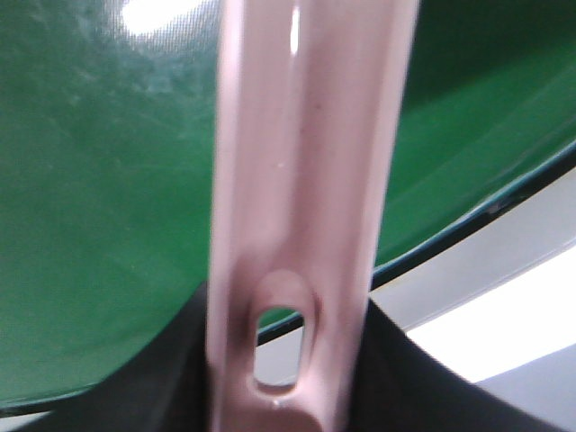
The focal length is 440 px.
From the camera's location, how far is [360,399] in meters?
0.090

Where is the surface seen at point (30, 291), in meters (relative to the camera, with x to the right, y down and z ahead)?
(-0.151, 0.058, 0.275)

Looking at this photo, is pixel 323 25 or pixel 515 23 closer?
pixel 323 25

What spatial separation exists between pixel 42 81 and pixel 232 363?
0.483 feet

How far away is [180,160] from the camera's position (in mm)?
202

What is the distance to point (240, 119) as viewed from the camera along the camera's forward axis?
8.4cm

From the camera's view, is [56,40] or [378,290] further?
[378,290]

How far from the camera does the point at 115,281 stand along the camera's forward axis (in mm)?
261

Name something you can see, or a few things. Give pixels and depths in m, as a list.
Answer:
- handle (306, 180): 0.088 m

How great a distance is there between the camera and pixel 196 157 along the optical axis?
201 millimetres

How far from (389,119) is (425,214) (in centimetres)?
13.1

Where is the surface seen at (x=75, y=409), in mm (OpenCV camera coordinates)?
(-28, 30, 63)

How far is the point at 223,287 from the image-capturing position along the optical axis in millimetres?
101

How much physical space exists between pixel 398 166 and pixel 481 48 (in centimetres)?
5.5

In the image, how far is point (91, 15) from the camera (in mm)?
163

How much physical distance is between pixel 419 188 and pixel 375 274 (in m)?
0.061

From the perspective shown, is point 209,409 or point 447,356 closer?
point 209,409

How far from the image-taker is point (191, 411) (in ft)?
0.266
